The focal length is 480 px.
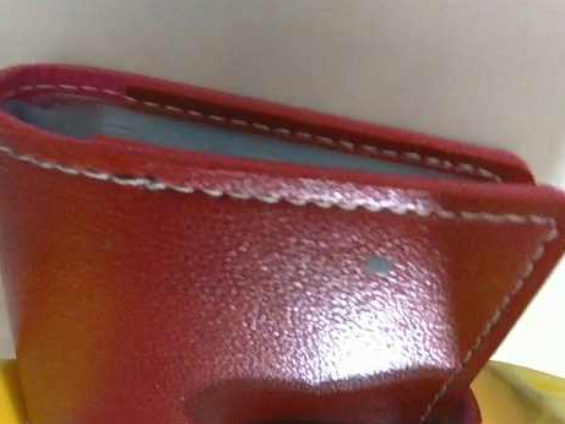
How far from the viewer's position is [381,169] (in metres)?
0.068

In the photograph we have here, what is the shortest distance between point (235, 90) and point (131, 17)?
0.016 meters

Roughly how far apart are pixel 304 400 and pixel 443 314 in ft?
0.085

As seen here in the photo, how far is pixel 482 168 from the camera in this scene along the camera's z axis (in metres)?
0.071

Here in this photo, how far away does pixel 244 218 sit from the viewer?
5.9cm

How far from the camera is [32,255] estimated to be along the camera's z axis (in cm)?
6.2

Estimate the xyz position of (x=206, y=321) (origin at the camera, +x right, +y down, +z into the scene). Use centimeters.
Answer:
(-1.1, 1.6, 6.8)

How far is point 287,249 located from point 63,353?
0.039 m

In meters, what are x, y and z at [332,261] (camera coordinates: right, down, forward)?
(0.006, 0.006, 0.063)

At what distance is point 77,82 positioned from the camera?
62mm

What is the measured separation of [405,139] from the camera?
0.223ft

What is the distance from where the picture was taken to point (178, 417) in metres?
0.079

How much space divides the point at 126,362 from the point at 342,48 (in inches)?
2.15

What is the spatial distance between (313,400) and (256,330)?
0.058ft

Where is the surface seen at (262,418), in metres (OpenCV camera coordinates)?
(-0.003, 0.034, 0.079)

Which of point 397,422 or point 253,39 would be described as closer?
point 253,39

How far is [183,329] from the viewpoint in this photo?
0.068 metres

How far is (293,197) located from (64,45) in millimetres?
37

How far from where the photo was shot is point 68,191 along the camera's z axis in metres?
0.056
